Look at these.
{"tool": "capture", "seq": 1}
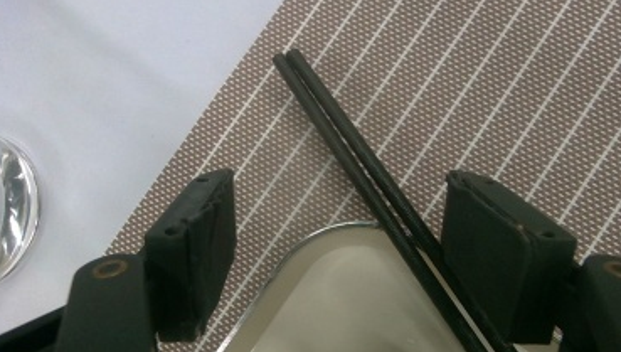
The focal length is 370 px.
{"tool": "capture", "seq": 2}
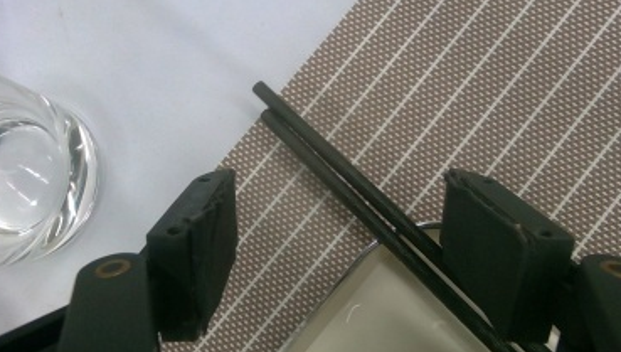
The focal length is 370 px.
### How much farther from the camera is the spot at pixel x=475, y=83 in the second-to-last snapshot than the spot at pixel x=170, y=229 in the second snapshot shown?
6.3cm

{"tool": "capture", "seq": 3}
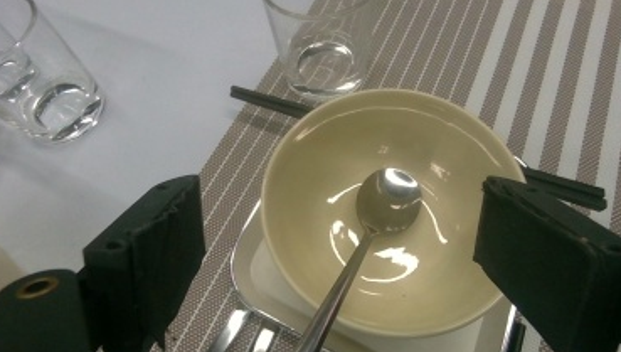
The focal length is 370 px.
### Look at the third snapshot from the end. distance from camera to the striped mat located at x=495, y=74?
about 13.1cm

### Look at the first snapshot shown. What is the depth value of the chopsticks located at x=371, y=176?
about 13.1cm

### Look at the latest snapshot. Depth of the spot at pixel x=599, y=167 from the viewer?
about 23.9cm

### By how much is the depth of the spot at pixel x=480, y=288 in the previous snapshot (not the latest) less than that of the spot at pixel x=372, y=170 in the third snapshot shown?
14.3cm

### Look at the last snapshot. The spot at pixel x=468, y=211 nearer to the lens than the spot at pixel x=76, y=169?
yep

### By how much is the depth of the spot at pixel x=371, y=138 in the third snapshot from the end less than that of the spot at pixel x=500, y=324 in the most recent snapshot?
6.3cm

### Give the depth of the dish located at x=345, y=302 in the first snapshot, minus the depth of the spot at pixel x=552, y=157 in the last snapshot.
-11.6cm

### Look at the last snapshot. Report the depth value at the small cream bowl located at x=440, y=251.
about 20.9cm

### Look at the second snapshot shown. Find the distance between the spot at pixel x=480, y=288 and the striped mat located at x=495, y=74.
about 8.4cm

